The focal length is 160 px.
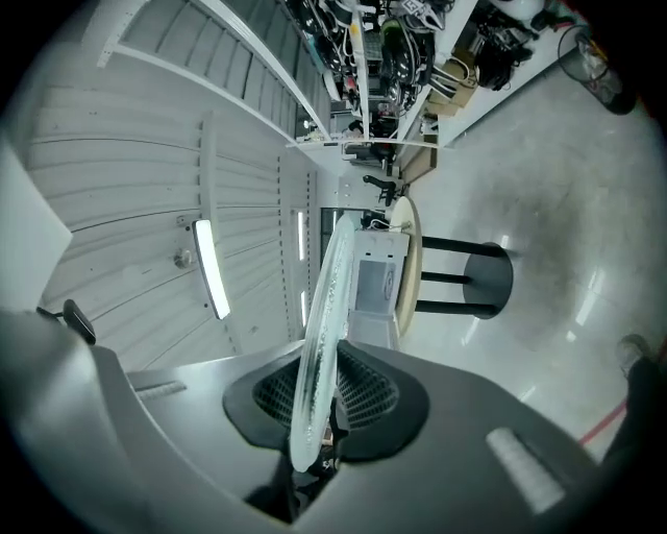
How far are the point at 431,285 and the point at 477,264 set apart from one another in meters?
1.134

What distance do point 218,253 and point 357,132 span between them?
472.5 cm

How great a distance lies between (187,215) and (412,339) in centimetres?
404.5

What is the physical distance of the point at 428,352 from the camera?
72.96 inches

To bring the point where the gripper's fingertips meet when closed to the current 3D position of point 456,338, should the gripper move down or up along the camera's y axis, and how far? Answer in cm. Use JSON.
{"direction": "down", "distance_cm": 71.8}

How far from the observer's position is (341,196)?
513.3cm

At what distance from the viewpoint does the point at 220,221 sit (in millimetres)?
2083

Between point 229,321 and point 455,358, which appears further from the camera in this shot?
point 229,321

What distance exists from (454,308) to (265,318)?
379.3 cm

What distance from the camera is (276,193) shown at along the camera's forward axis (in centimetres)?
346.9

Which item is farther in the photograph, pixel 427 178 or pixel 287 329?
pixel 287 329

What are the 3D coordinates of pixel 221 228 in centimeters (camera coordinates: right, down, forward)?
(-170.0, -55.2, 213.0)

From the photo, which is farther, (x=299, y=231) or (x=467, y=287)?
(x=299, y=231)

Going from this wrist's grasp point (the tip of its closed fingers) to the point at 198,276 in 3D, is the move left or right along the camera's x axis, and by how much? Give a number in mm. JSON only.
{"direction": "left", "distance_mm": 1827}

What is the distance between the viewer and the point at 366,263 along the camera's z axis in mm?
814

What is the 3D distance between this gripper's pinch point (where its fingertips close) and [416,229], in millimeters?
710

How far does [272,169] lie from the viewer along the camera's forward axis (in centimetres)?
311.6

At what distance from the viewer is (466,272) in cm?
126.1

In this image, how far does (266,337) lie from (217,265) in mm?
2689

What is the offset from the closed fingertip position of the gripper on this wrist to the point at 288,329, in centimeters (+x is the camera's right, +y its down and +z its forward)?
(-144.2, 213.7, 490.6)

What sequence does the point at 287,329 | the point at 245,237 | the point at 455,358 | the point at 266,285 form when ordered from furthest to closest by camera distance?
the point at 287,329, the point at 266,285, the point at 245,237, the point at 455,358

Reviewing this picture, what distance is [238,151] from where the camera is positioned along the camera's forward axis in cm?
209.1

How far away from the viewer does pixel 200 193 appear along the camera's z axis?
64.53 inches

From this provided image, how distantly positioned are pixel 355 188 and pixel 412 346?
4775 millimetres

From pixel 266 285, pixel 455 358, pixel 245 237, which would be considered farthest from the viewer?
pixel 266 285

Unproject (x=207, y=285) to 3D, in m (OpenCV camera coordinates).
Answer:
(-1.497, 0.254, 1.624)

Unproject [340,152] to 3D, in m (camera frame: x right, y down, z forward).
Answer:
(0.318, -3.805, 4.705)
